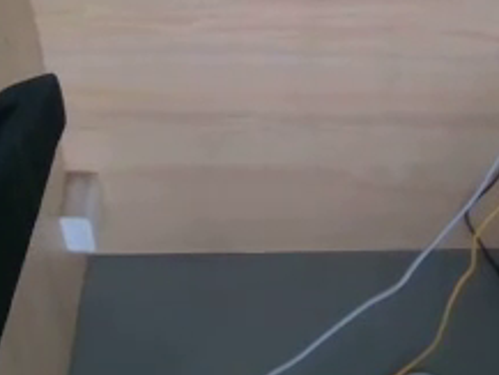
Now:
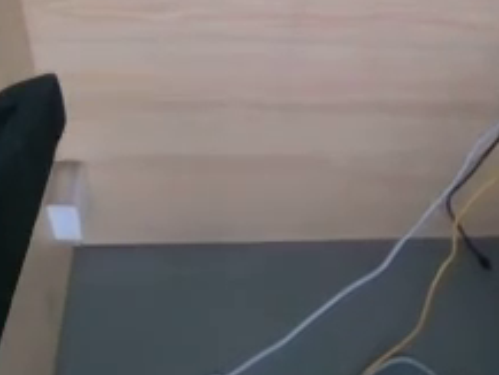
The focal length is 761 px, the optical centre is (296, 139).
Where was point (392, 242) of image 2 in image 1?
[411, 255]
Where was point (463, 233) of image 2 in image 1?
[482, 245]
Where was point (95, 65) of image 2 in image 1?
[109, 77]
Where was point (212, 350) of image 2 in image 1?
[227, 365]
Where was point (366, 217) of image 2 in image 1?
[383, 229]
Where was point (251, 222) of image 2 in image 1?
[266, 233]
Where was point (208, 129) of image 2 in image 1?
[222, 142]
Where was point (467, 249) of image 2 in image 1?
[486, 262]
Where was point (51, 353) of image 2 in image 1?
[64, 367]
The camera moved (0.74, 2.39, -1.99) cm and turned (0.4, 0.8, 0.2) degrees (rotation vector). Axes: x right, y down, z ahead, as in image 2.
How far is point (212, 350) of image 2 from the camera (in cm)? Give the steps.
In image 1: (227, 365)
Lens distortion: small
Without the rotation = (227, 365) rotated by (-0.4, -0.8, -0.2) degrees = (217, 371)
Disparity in y = 371 - 350 = 21 px
Pixels from centre = 371 - 139 = 232 px
Depth = (focal length * move down - pixels from centre * move ahead) / disparity = (761 * 2.39 - 232 * (-1.99)) / 21 = (1818.79 - (-461.68)) / 21 = 2280.47 / 21 = 108.6 cm
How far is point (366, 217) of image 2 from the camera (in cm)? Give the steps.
In image 1: (383, 229)
Lens distortion: small
Without the rotation = (383, 229) rotated by (-0.4, -0.8, -0.2) degrees = (373, 234)
Disparity in y = 234 - 217 = 17 px
Pixels from centre = 234 - 139 = 95 px
Depth = (focal length * move down - pixels from centre * move ahead) / disparity = (761 * 2.39 - 95 * (-1.99)) / 17 = (1818.79 - (-189.05)) / 17 = 2007.84 / 17 = 118.1 cm
